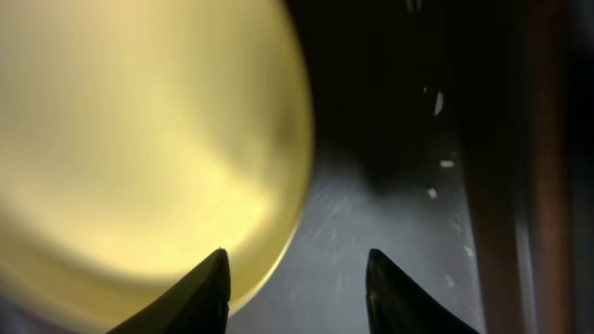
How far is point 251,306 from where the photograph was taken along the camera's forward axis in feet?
0.49

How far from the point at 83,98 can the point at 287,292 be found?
125 millimetres

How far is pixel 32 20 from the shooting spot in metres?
0.12

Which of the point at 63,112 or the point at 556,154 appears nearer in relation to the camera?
the point at 556,154

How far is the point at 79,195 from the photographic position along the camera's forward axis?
0.14 m

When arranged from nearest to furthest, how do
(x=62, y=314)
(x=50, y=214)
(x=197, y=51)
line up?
(x=197, y=51), (x=50, y=214), (x=62, y=314)

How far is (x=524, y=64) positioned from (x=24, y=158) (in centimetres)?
21.0

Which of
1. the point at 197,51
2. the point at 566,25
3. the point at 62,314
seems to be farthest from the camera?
the point at 62,314

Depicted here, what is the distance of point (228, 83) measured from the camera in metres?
0.12

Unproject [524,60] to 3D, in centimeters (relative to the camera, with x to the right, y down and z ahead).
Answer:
(7.2, -3.3, 9.3)

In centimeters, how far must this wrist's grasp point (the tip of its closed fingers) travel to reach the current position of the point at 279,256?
4.1

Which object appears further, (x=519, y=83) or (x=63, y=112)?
(x=63, y=112)

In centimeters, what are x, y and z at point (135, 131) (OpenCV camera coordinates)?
(-6.8, -1.5, 12.8)

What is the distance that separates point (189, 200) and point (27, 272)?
121 mm

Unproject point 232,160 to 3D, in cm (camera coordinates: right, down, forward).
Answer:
(-2.5, -0.2, 12.4)

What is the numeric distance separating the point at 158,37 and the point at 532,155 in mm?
142

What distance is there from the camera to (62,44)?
0.12m

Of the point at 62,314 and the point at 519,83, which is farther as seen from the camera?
the point at 62,314

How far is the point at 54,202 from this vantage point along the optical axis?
149 mm

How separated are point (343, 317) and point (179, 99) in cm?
11.9

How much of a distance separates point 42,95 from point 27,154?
3.3 centimetres

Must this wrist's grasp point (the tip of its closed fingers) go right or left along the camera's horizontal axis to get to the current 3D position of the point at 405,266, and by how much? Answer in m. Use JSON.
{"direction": "right", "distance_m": 0.046}

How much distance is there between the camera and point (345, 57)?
0.345ft

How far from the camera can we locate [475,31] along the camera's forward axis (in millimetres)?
94

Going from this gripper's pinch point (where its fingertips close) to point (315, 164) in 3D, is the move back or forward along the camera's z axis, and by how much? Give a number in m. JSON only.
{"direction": "forward", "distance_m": 0.024}

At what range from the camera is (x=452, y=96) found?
10.1 cm

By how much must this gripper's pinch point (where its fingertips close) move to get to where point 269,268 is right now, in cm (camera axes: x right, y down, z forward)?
(-1.1, 1.2, 4.3)
